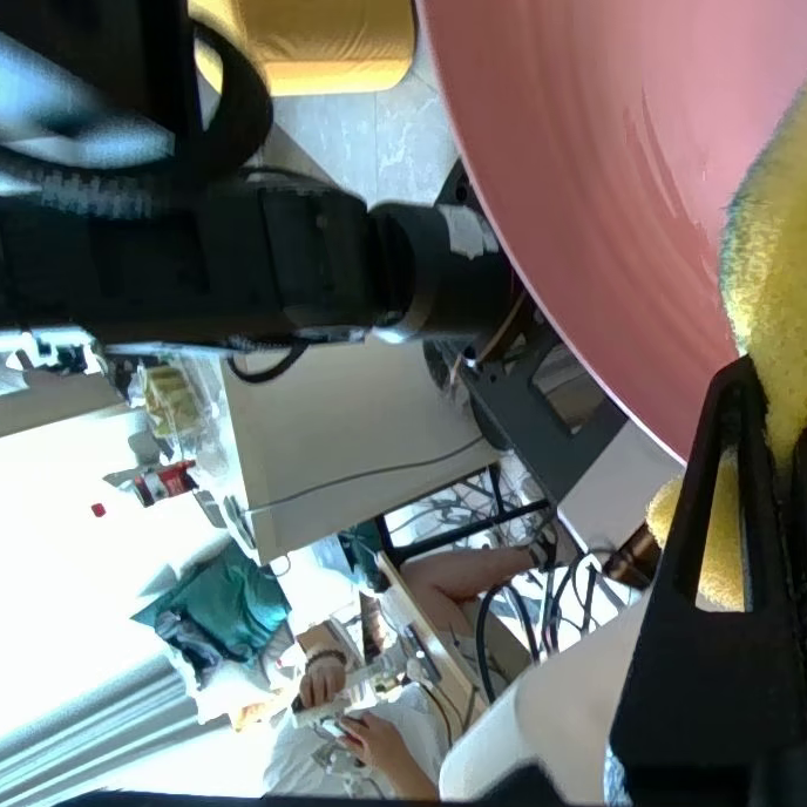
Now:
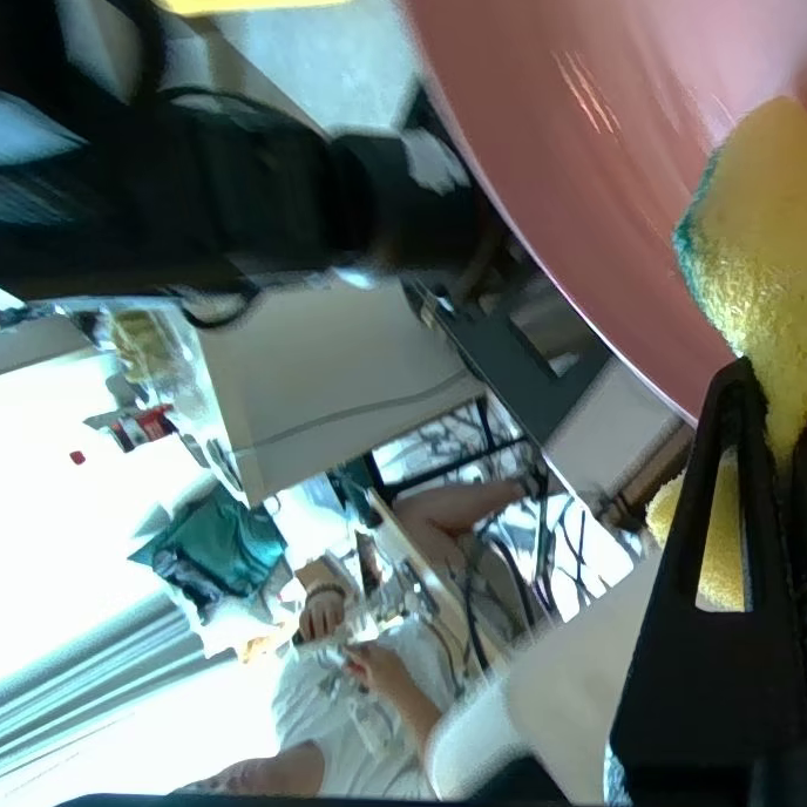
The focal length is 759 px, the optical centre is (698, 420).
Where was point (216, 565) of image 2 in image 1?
[218, 628]
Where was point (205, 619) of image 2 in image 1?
[202, 684]
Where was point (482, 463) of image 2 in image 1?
[491, 531]
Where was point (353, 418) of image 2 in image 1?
[369, 479]
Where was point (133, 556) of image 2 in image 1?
[135, 616]
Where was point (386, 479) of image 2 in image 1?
[396, 543]
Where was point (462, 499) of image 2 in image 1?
[470, 565]
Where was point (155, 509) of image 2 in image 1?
[163, 569]
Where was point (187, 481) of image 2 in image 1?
[198, 542]
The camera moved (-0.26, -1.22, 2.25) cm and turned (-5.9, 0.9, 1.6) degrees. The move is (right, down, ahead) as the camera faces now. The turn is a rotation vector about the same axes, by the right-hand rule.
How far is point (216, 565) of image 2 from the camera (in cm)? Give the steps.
Match in image 1: (218, 628)
Lens distortion: small
Corrected for the turn = (218, 628) rotated by (5.9, -0.9, -1.6) degrees = (218, 561)
Disparity in y = 561 − 565 = -4 px, too small to triangulate
Depth by eye ≈ 376.5 cm
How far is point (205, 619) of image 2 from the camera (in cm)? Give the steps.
Match in image 1: (202, 684)
Lens distortion: small
Corrected for the turn = (202, 684) rotated by (5.9, -0.9, -1.6) degrees = (207, 615)
Disparity in y = 615 − 619 = -4 px, too small to triangulate
Depth by eye ≈ 379.6 cm
